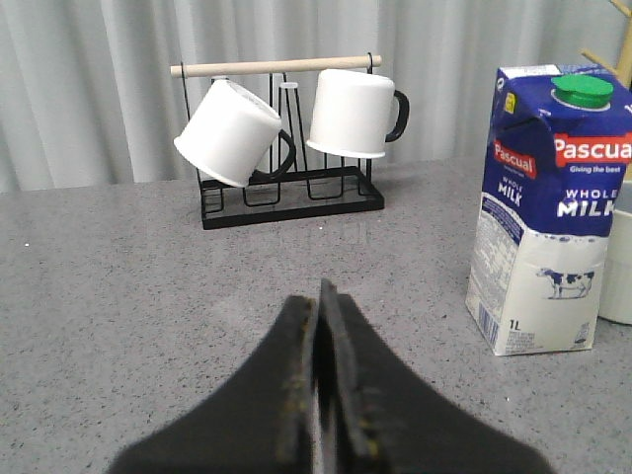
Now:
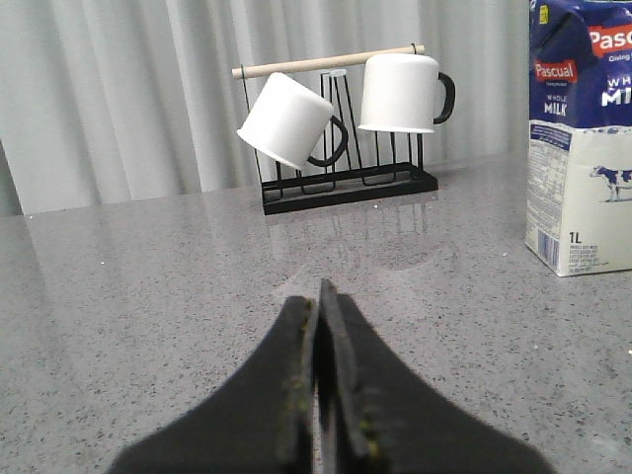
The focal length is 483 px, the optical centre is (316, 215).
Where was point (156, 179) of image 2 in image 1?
[82, 166]
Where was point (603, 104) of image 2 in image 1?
[559, 214]
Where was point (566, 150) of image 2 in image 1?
[516, 243]
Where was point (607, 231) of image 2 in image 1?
[545, 323]
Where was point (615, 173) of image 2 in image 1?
[561, 275]
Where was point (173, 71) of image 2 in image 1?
[102, 48]
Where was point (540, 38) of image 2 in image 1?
[503, 122]
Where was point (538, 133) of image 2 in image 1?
[490, 208]
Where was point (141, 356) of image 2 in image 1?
[61, 452]
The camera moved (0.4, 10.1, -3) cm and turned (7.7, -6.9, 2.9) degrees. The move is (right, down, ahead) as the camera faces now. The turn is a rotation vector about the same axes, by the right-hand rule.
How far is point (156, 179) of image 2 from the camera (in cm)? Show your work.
Same point in image 1: (82, 166)
Lens distortion: small
Without the rotation = (82, 166) rotated by (-7.7, 6.9, -2.9) degrees = (150, 242)
Disparity in y = 242 - 179 = 63 px
Pixels from centre = 242 - 215 = 27 px
Depth = (focal length × move down - pixels from centre × move ahead) / disparity = (483 × 10.1 - 27 × (-3)) / 63 = (4878.3 - (-81)) / 63 = 4959.3 / 63 = 78.7 cm
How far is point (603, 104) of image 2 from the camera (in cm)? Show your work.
Same point in image 1: (559, 214)
Lens distortion: small
Without the rotation = (559, 214) rotated by (-7.7, 6.9, -2.9) degrees = (641, 267)
Disparity in y = 267 - 104 = 163 px
Pixels from centre = 267 - 215 = 52 px
Depth = (focal length × move down - pixels from centre × move ahead) / disparity = (483 × 10.1 - 52 × (-3)) / 163 = (4878.3 - (-156)) / 163 = 5034.3 / 163 = 30.9 cm
